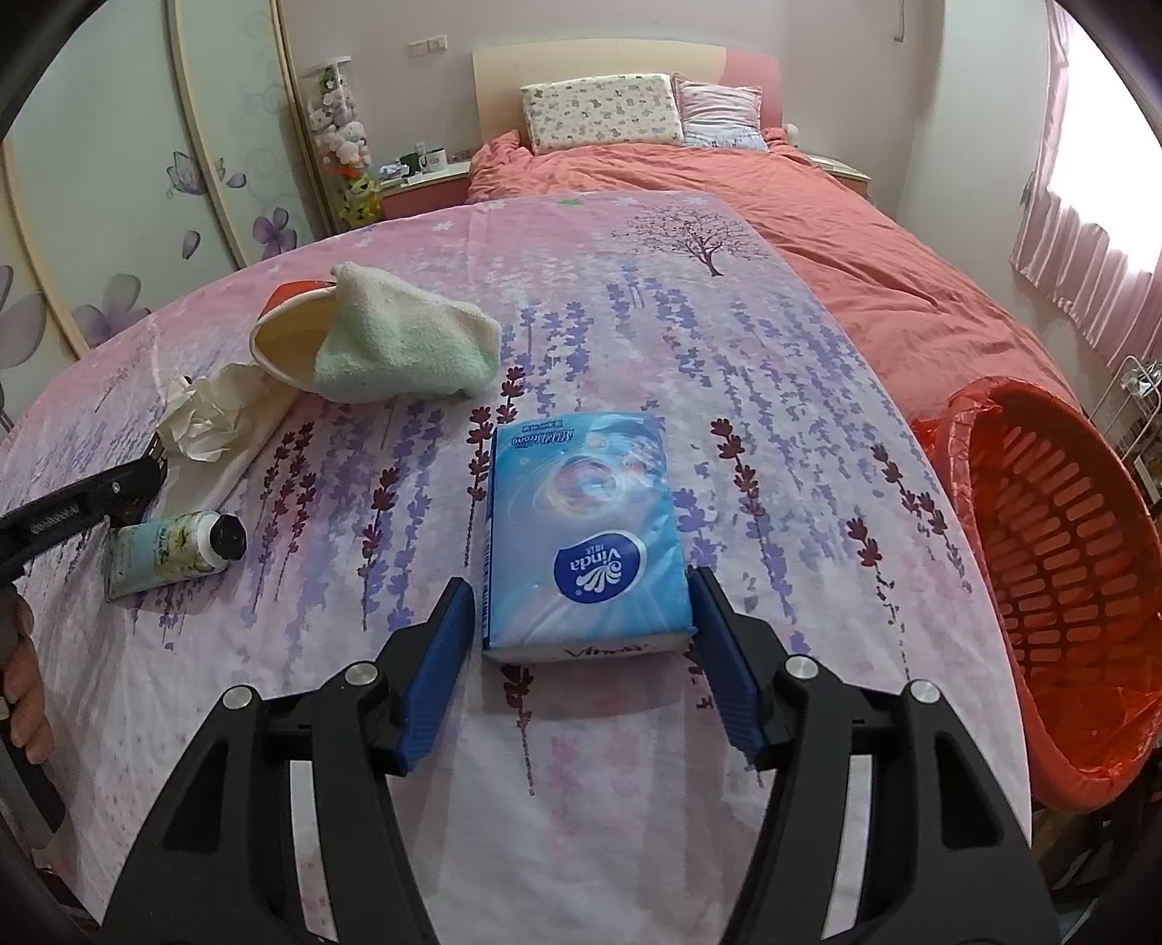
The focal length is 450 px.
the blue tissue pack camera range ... 0.11 m.
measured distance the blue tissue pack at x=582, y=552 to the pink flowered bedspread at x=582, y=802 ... 0.06 m.
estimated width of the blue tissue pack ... 0.05 m.
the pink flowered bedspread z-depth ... 0.09 m.
